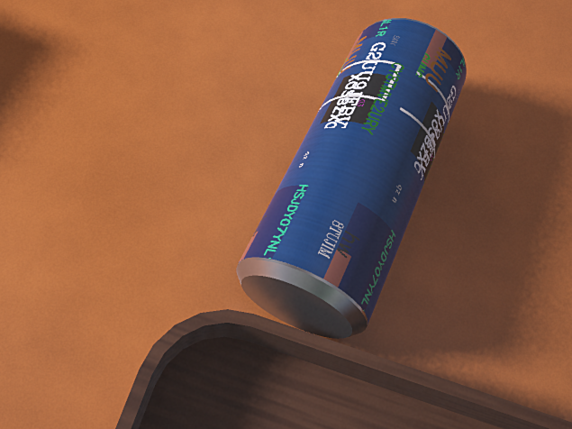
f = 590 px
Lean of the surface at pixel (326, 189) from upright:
72 deg
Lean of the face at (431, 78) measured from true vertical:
68 deg
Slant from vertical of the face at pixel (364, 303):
39 deg
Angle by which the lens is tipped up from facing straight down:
26 deg
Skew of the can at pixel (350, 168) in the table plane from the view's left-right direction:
66 deg
